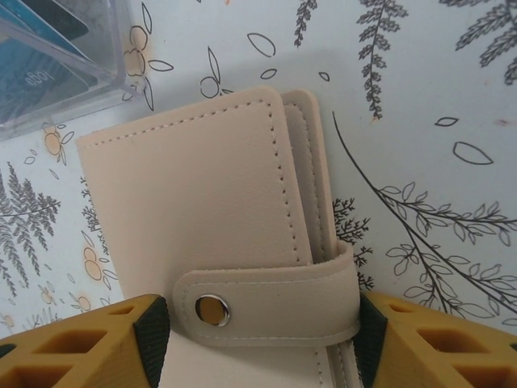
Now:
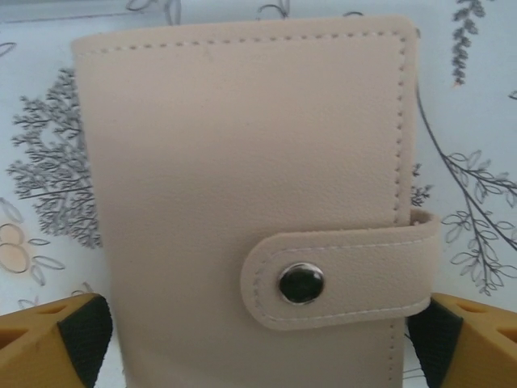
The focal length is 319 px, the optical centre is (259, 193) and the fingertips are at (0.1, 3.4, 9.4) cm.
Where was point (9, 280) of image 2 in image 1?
[94, 285]
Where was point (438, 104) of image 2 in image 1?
[360, 140]
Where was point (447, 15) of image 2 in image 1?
[354, 55]
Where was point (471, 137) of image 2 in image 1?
[401, 170]
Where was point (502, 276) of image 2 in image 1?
[466, 314]
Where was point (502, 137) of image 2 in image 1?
[435, 166]
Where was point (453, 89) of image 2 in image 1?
[372, 124]
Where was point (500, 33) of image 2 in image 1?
[409, 62]
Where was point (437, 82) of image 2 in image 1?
[354, 120]
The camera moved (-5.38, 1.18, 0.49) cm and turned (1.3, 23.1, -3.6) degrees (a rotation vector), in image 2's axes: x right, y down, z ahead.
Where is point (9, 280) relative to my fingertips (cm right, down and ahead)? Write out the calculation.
Same point in image 1: (94, 285)
Lens distortion: small
With the camera's turn undone = (94, 285) rotated by (-1.3, -23.1, 3.6) degrees = (-140, 312)
Parallax in x = -140 − 9 = -149 px
Pixels from centre = -140 − 259 = -399 px
Depth = (focal length × move right − pixels from centre × move ahead) ÷ parallax = (319 × (-5.38) − (-399) × 0.49) ÷ (-149) = (-1716.22 − (-195.51)) ÷ (-149) = -1520.71 ÷ (-149) = 10.2 cm
Right of the camera = (x − centre x) × depth ÷ focal length = (9 − 259) × 10.2 ÷ 319 = -8.0 cm
Down from the camera = (y − centre y) × depth ÷ focal length = (280 − 193) × 10.2 ÷ 319 = 2.8 cm
From the fingertips = (right, down, depth) − fingertips = (-8.0, 2.8, 10.2) − (0.1, 3.4, 9.4) = (-8.1, -0.6, 0.8) cm
Between the fingers? no
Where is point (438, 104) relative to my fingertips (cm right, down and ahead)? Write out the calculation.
Same point in image 1: (360, 140)
Lens distortion: small
With the camera's turn undone = (360, 140) rotated by (-1.3, -23.1, 3.6) degrees = (231, 152)
Parallax in x = 231 − 438 = -207 px
Pixels from centre = 231 − 259 = -28 px
Depth = (focal length × move right − pixels from centre × move ahead) ÷ parallax = (319 × (-5.38) − (-28) × 0.49) ÷ (-207) = (-1716.22 − (-13.72)) ÷ (-207) = -1702.5 ÷ (-207) = 8.2 cm
Right of the camera = (x − centre x) × depth ÷ focal length = (438 − 259) × 8.2 ÷ 319 = 4.6 cm
Down from the camera = (y − centre y) × depth ÷ focal length = (104 − 193) × 8.2 ÷ 319 = -2.3 cm
From the fingertips = (right, down, depth) − fingertips = (4.6, -2.3, 8.2) − (0.1, 3.4, 9.4) = (4.5, -5.7, -1.2) cm
Between the fingers? no
